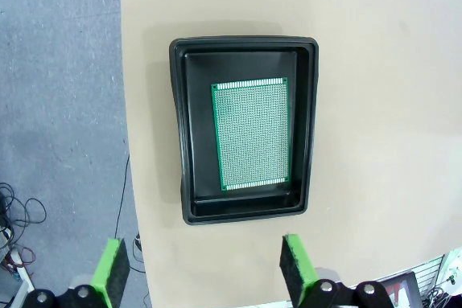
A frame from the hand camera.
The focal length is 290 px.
Input: Please work out how wide the shallow black plastic tray is. In inches, please. Leave out the unit.
Output: 5.2
